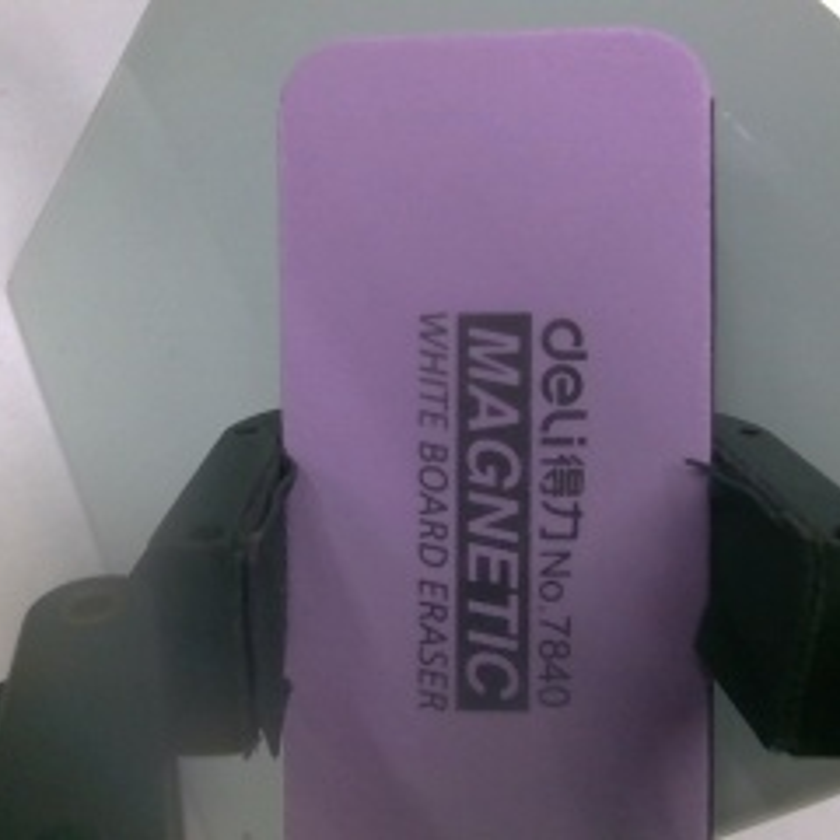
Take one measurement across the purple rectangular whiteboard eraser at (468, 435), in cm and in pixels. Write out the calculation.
True size: about 4.8 cm
Edge pixels: (285, 435), (708, 435)
Size in pixels = 708 - 285 = 423 px
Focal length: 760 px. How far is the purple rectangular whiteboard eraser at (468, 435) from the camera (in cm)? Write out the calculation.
Distance = focal length * true size / size in pixels = 760 * 4.8 / 423 = 8.6 cm
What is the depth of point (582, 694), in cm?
8.6
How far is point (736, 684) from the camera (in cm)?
8.0
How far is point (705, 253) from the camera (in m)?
0.084
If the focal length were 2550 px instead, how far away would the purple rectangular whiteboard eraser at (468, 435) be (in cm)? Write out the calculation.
Distance = focal length * true size / size in pixels = 2550 * 4.8 / 423 = 28.9 cm
